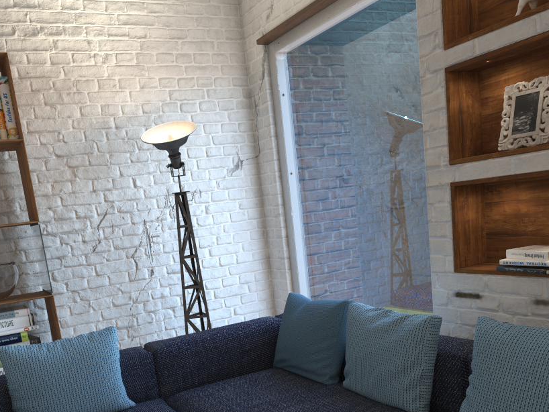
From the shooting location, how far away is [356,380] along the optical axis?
243cm

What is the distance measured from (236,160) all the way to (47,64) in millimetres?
1316

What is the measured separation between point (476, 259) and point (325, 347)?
76 centimetres

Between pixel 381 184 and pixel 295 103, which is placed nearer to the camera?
pixel 381 184

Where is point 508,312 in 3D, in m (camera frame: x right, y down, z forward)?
(0.91, 0.41, 2.27)

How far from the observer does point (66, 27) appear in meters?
3.71

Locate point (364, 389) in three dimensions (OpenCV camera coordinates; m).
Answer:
(0.38, 0.76, 2.38)

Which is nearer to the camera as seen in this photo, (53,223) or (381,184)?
(381,184)

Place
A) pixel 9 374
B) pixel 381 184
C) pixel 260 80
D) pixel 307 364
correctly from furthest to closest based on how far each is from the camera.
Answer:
1. pixel 260 80
2. pixel 381 184
3. pixel 307 364
4. pixel 9 374

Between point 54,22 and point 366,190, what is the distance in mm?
2072

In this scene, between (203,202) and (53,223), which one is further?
(203,202)

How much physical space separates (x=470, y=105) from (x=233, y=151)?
77.7 inches

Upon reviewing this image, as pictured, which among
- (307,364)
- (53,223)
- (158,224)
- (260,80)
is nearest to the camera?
(307,364)

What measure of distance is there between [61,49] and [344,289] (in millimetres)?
2225

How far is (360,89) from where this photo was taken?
3405 mm

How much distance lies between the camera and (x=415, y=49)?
303 centimetres

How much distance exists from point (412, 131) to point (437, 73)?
558mm

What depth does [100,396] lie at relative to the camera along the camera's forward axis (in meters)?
2.48

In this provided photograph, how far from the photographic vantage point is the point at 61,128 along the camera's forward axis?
3.65m

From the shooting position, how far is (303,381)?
8.89ft

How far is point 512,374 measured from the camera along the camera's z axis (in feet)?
5.74

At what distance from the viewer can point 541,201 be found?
7.68ft

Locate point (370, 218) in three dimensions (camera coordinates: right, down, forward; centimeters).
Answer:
(54, 8, 340)
